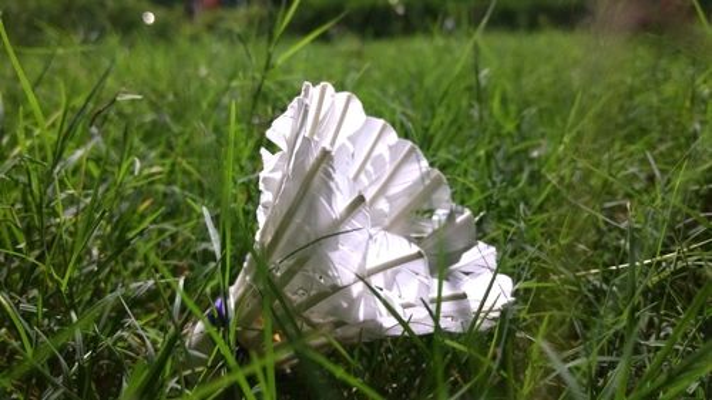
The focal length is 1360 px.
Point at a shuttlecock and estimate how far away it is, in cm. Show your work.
Position in the image: (359, 234)
Edges: (262, 160), (487, 325)
Span in the image = √((487 − 262)² + (325 − 160)²) = 279 px
Real span ≈ 6.2 cm
Distance = focal length × real span ÷ span in the image = 1360 × 6.2 ÷ 279 = 30.2 cm
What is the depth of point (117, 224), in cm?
37.1
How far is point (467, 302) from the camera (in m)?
0.304
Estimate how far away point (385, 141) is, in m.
0.323
